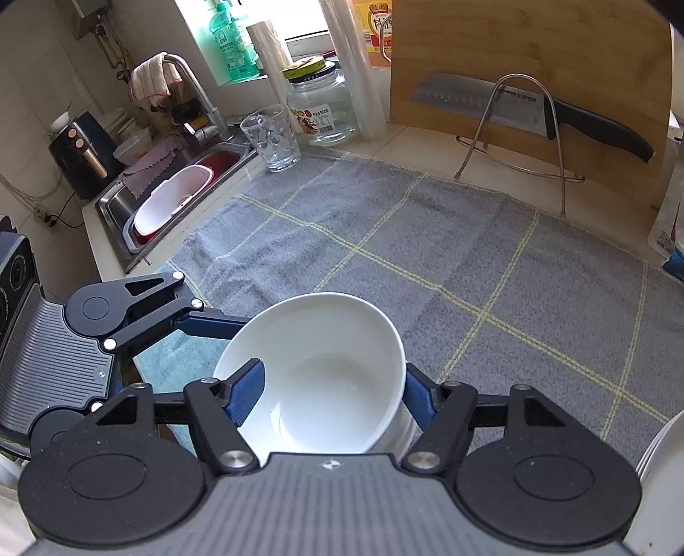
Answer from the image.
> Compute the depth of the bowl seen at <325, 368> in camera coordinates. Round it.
17 centimeters
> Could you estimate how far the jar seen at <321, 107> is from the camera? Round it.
45 centimeters
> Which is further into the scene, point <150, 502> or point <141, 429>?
point <141, 429>
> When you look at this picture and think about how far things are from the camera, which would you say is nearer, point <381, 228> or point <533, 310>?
point <533, 310>
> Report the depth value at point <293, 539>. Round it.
4 centimeters
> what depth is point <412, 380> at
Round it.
12 centimeters
